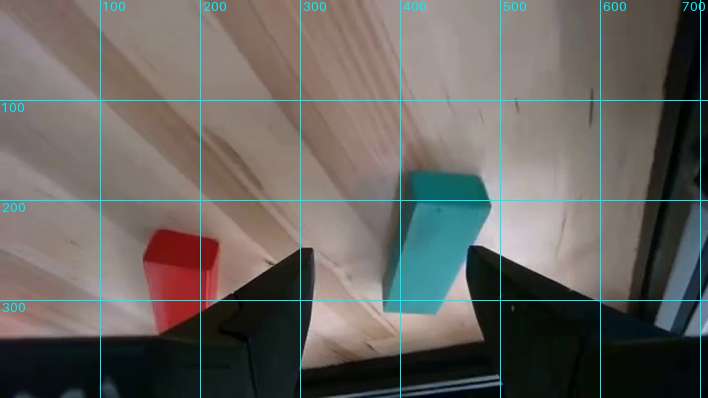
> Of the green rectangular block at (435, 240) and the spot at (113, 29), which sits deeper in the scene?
The green rectangular block at (435, 240)
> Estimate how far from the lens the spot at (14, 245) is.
14.7 centimetres
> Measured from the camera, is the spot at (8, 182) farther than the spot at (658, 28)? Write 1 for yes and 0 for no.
1
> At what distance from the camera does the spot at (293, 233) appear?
14.0 centimetres
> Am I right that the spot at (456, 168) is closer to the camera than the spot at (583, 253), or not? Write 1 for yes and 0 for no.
1
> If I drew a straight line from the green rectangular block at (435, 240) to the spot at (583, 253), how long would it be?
7.6 centimetres
